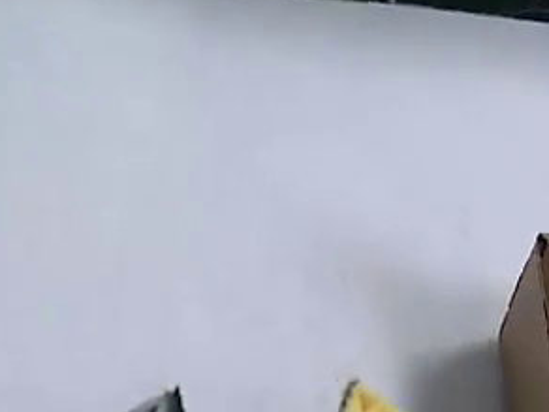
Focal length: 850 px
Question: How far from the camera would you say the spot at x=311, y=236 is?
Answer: Approx. 34.1 centimeters

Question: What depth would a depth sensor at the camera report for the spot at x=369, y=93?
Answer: Approx. 41.6 centimeters

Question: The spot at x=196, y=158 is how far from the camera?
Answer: Approx. 37.1 centimeters

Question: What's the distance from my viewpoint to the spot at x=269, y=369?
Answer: Approx. 29.2 centimeters

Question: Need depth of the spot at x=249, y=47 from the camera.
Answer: Approx. 43.6 centimeters

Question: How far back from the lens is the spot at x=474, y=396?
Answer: Approx. 29.2 centimeters

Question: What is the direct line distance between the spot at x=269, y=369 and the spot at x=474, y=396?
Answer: Approx. 7.1 centimeters

